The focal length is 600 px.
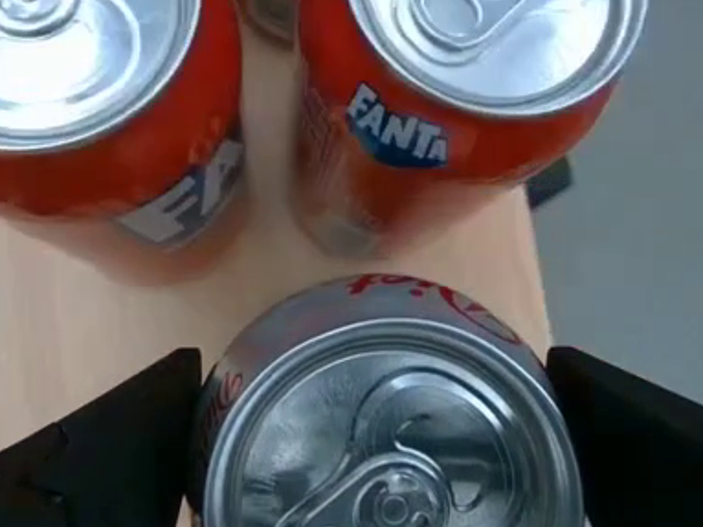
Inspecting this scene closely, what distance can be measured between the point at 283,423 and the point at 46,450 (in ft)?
0.10

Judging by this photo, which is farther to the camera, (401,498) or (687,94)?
(687,94)

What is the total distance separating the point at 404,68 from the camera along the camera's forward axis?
0.10m

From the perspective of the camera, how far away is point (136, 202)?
4.06 inches

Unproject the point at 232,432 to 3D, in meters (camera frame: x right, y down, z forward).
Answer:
(-0.017, 0.024, 0.085)

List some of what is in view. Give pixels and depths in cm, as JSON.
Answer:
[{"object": "silver canned beverage", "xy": [386, 474], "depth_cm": 8.7}]

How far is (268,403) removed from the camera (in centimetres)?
8.6

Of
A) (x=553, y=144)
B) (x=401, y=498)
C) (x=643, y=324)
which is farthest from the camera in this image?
(x=643, y=324)

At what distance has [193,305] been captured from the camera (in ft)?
1.15

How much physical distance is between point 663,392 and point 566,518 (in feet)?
0.08

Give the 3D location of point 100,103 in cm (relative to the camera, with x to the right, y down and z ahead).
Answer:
(-3.9, -2.5, 9.0)

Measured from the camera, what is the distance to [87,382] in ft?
1.10

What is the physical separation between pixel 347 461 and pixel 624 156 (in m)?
1.44

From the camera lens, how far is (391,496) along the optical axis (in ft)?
0.28

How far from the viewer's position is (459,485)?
0.292 ft

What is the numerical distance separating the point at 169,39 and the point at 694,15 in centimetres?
169.2

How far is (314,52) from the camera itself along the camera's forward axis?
0.350 ft

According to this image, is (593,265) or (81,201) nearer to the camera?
(81,201)
